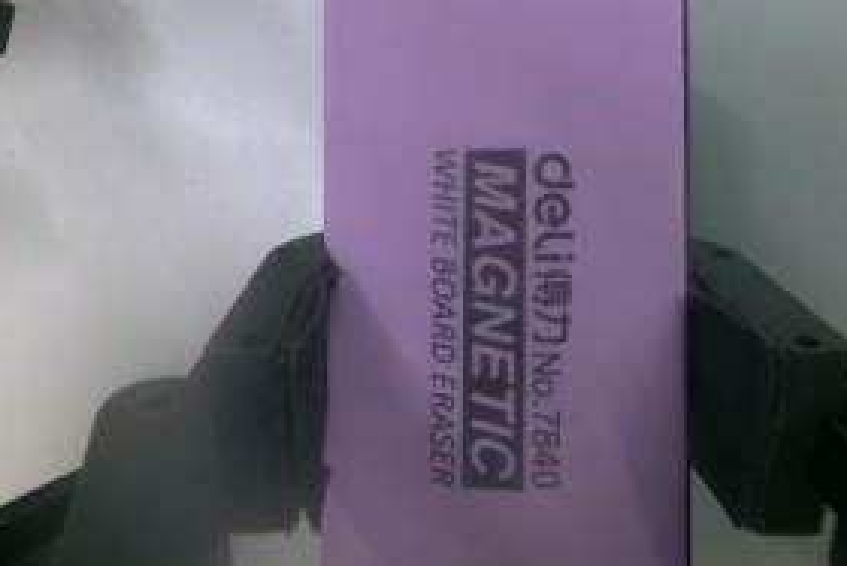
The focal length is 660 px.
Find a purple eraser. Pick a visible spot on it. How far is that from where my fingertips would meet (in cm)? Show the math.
Where the fingertips would meet: at (489, 280), depth ≈ 11.2 cm
Purple eraser: at (506, 500), depth ≈ 8.1 cm
Forward = object depth − fingertip depth = 8.1 − 11.2 = -3.1 cm
Right of the fingertips ≈ 0.0 cm
Down from the fingertips ≈ 2.5 cm
Straight-line distance = √(forward² + right² + down²) = √((-3.1)² + 0.0² + 2.5²) = 4.0 cm
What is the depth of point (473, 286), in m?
0.08
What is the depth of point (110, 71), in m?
0.26
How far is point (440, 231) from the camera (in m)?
0.09
